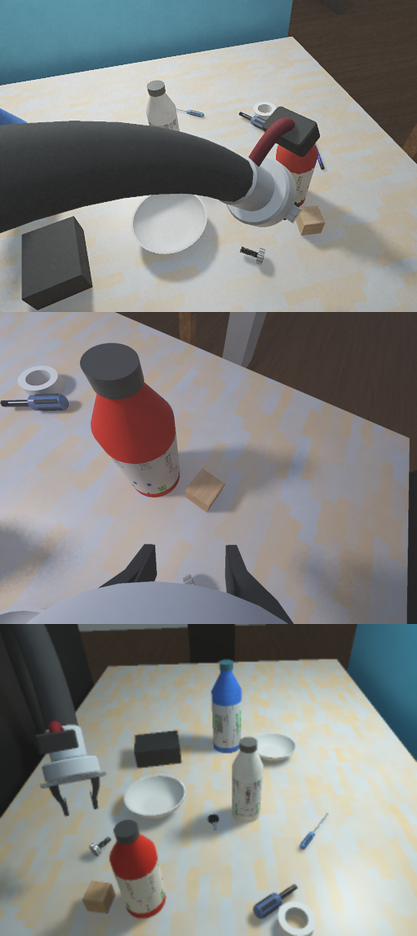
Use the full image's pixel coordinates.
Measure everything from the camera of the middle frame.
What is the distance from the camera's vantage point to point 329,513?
0.807 feet

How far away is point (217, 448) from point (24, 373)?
297 millimetres

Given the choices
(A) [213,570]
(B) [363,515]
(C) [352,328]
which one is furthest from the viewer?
(C) [352,328]

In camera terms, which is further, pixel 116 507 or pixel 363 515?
pixel 363 515

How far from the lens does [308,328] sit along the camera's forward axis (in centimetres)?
189.0

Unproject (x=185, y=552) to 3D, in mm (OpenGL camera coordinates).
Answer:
(-25, -95, -210)

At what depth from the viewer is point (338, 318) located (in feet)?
6.659

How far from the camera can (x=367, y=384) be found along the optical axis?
63.31 inches

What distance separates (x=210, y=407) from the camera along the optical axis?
11.88 inches

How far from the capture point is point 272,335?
5.842 ft

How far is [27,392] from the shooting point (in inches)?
10.43

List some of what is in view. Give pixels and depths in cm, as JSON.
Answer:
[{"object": "screwdriver", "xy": [40, 402], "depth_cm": 25.1}, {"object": "bottle", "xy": [132, 419], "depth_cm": 11.9}, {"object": "block", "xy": [204, 490], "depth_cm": 20.8}]

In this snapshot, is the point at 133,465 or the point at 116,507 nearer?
the point at 133,465

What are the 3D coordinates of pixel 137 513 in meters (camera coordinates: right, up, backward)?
(-0.083, -0.054, -0.223)

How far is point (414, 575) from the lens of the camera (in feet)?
0.950

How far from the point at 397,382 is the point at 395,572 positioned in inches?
87.71

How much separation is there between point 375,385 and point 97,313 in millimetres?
2110

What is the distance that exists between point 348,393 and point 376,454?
64.35 inches
